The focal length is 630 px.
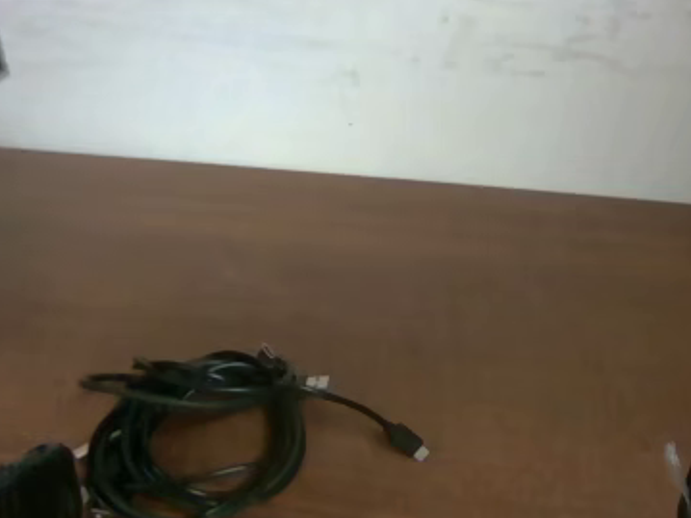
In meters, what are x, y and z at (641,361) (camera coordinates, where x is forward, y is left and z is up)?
(0.384, -0.188, -0.065)

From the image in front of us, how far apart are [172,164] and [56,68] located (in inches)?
5.44

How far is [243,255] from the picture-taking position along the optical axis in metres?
0.486

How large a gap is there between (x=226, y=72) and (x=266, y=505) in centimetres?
42.4

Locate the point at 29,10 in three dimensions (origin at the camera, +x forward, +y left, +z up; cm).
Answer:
(59.0, 29.0, 23.0)

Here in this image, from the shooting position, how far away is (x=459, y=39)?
54.6 cm

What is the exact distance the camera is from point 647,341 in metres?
0.400

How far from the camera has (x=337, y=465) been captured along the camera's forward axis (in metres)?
0.311

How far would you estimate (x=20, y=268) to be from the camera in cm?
46.3

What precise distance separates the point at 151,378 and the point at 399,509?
5.73 inches

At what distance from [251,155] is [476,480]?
0.420 meters

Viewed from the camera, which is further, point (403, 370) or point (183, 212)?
point (183, 212)

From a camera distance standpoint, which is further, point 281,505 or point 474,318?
point 474,318

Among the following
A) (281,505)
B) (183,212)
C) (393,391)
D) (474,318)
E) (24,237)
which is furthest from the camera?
(183,212)

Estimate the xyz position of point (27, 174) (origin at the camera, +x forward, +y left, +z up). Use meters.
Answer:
(0.611, 0.301, 0.081)

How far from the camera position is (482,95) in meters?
0.567

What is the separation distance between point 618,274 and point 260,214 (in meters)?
0.298

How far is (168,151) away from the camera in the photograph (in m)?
0.640

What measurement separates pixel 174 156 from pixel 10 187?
149mm

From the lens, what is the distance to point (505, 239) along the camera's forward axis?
518 millimetres

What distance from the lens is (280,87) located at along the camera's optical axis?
592 mm

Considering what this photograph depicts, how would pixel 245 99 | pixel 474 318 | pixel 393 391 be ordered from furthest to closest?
pixel 245 99 > pixel 474 318 > pixel 393 391
